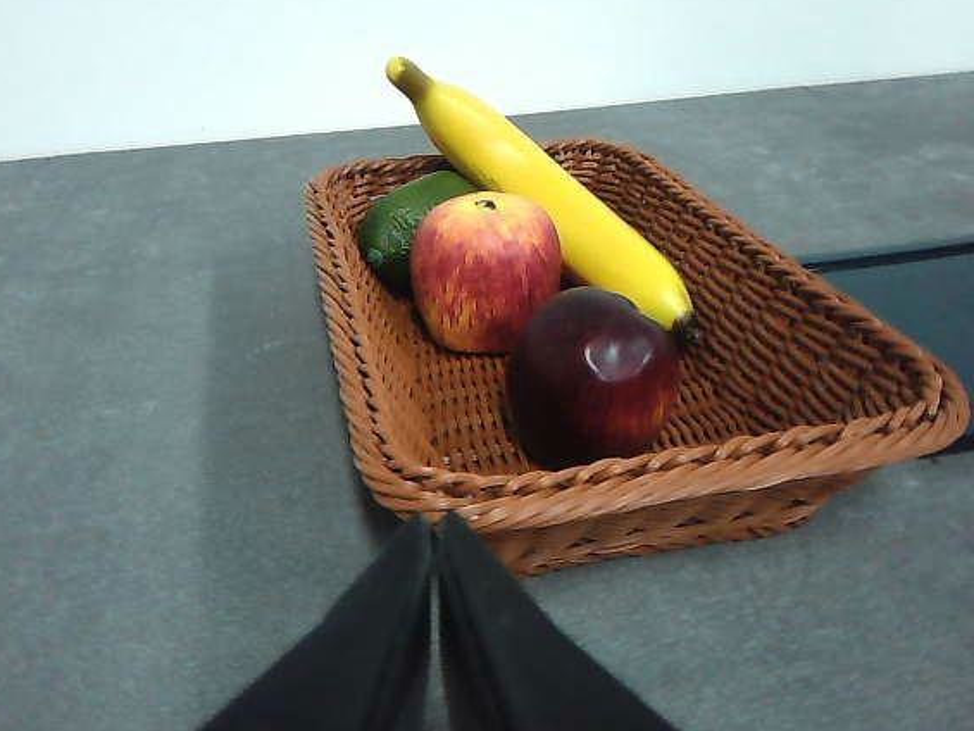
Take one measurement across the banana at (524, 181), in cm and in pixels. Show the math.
True span ~ 18.9 cm
Endpoints: (388, 61), (680, 319)
Span in the image = sqrt((680 - 388)**2 + (319 - 61)**2) = 390 px
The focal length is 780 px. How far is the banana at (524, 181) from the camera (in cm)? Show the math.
Distance = focal length * true span / span in the image = 780 * 18.9 / 390 = 37.8 cm
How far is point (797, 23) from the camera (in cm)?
75.5
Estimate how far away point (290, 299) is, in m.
0.441
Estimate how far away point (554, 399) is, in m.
0.275
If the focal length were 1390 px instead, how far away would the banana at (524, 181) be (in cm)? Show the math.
Distance = focal length * true span / span in the image = 1390 * 18.9 / 390 = 67.4 cm
